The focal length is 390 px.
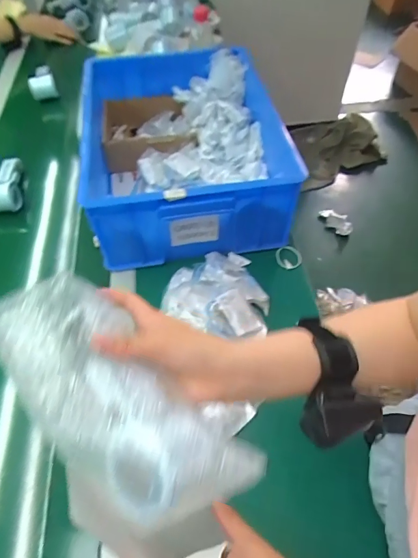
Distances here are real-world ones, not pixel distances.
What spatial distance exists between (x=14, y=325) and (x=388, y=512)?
39.9 cm

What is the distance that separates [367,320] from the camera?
33.9cm

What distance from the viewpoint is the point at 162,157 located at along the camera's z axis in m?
0.755

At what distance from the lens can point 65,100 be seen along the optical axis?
1.009 metres

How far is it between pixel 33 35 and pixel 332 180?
4.560 ft

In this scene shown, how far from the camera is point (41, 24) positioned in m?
1.197

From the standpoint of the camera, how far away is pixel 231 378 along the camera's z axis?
0.299 m

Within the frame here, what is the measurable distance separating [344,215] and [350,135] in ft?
1.758

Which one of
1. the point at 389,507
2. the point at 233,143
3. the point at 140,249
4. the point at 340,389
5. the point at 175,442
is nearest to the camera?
the point at 175,442

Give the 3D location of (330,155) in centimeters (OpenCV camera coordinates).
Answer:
(63.5, -64.6, 201.8)

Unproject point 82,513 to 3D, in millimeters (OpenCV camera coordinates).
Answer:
(-87, 160, 263)

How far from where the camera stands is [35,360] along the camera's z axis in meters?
0.269

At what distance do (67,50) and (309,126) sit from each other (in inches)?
48.75

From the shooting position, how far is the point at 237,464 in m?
0.247

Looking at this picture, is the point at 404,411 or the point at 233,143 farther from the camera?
the point at 233,143

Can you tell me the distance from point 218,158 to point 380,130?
1.690 m

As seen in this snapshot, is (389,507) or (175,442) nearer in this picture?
(175,442)

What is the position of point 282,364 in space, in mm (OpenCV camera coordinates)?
(59, 68, 308)

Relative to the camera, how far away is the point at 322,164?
73.17 inches

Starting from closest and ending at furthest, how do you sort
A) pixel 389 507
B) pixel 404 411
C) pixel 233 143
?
pixel 389 507, pixel 404 411, pixel 233 143

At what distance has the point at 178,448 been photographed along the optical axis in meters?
0.252

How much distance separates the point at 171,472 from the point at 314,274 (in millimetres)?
1507

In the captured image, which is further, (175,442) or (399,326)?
(399,326)
